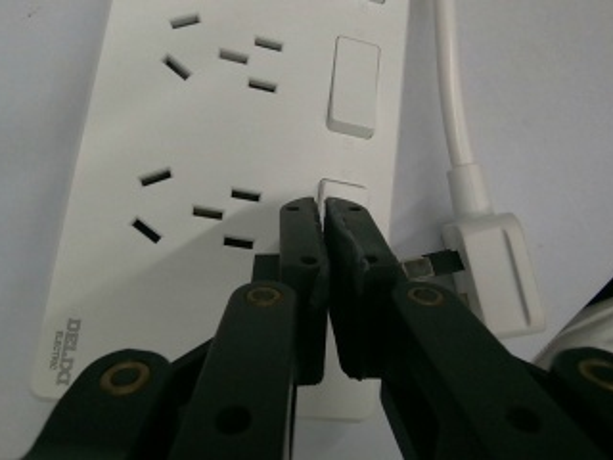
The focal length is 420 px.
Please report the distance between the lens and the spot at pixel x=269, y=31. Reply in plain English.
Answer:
116 mm, roughly.
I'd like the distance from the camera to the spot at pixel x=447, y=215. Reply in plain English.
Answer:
The spot at pixel x=447, y=215 sits about 149 mm away.
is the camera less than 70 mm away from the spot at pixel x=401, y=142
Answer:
No
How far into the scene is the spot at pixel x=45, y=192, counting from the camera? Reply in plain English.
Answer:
Around 117 mm.
